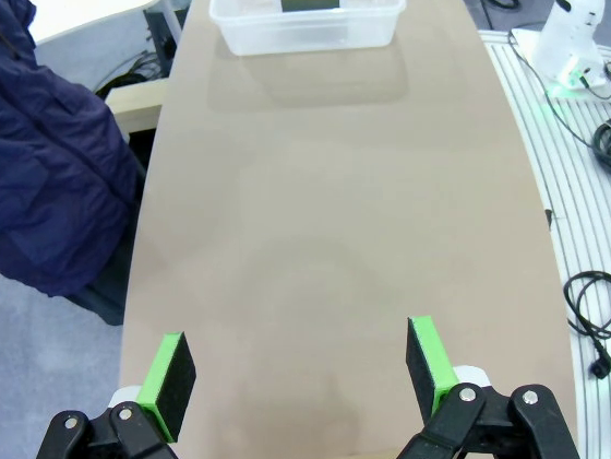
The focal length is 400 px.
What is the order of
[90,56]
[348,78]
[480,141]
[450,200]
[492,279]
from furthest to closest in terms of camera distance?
[90,56] → [348,78] → [480,141] → [450,200] → [492,279]

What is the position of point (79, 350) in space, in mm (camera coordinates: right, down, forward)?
(-914, 494, 1377)

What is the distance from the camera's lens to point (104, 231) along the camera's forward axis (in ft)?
2.00

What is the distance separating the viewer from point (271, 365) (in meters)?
0.46

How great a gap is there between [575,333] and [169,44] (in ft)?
6.25

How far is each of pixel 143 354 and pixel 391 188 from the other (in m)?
0.40

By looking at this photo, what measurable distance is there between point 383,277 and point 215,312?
216mm

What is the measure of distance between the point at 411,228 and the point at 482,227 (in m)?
0.10

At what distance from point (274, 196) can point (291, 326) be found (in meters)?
0.18

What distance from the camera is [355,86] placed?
2.030 feet

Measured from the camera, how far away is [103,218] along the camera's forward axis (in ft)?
1.95

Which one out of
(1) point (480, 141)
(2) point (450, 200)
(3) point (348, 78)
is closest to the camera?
(2) point (450, 200)

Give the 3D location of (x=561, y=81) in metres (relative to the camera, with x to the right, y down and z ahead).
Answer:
(0.600, -0.341, 0.746)

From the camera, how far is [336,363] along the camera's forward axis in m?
0.45

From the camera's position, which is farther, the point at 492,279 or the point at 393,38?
the point at 393,38

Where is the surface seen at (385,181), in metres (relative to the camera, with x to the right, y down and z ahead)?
(0.112, -0.066, 0.544)

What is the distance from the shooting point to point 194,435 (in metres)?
0.42

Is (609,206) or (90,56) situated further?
(90,56)

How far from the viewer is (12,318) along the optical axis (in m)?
1.44

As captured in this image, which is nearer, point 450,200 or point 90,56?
point 450,200

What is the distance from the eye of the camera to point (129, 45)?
2043 mm

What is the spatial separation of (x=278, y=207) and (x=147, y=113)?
1.27 metres

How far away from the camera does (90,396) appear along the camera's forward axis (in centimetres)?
129.5
